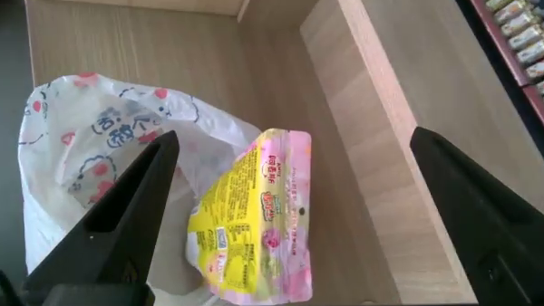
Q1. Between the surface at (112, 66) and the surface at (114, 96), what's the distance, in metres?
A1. 0.142 m

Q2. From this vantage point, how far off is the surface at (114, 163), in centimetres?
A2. 39.3 cm

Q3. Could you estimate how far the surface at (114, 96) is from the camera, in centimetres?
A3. 34.2 cm

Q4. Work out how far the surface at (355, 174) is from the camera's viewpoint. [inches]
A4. 22.1 in

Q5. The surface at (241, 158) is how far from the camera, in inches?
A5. 13.7 in

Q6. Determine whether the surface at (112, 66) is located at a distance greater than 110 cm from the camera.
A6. No

